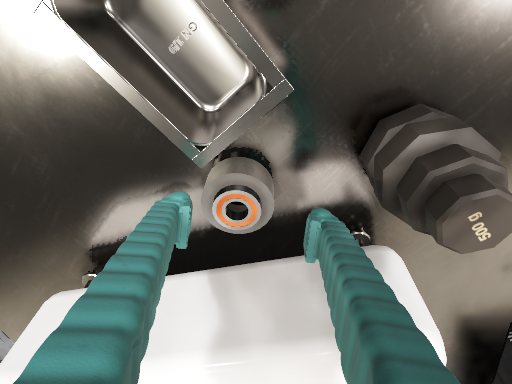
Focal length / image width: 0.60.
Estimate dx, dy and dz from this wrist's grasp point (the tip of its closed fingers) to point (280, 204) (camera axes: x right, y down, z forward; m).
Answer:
(0.037, -0.017, 0.082)

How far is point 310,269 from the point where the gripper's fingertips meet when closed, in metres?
0.09

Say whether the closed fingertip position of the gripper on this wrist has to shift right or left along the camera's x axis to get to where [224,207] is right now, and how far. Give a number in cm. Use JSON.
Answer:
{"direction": "left", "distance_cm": 2.6}

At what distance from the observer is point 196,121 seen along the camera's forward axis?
297 mm

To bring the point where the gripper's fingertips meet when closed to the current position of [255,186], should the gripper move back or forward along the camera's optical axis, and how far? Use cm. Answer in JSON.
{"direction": "forward", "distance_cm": 2.5}

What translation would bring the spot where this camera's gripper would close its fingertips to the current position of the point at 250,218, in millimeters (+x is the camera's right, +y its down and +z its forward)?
(1, -4, 35)

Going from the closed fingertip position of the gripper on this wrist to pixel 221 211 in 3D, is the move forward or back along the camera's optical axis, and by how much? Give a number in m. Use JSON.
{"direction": "forward", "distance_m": 0.031}

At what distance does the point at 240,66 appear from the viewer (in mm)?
297

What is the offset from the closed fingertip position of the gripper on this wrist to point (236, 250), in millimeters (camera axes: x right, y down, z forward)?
(-20, 47, 124)

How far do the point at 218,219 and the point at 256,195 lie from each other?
0.05 m

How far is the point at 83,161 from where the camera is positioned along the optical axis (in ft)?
1.18

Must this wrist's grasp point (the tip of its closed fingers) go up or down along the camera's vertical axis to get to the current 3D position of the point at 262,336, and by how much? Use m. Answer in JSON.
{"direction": "down", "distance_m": 0.100}

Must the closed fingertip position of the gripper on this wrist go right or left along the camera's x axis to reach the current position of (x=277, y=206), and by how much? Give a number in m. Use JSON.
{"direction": "right", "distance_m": 0.033}

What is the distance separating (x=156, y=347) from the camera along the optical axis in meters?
0.30

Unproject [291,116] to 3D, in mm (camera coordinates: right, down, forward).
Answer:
(37, -78, 324)

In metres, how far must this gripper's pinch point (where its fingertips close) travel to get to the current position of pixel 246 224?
0.04

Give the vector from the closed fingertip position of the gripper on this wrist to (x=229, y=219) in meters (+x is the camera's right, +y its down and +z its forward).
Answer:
(-0.022, -0.003, 0.036)

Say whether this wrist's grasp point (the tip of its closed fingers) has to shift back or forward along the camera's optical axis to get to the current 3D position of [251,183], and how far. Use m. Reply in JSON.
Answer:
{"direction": "forward", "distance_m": 0.023}

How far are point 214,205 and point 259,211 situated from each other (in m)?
0.05

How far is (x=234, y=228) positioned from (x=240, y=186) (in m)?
0.05
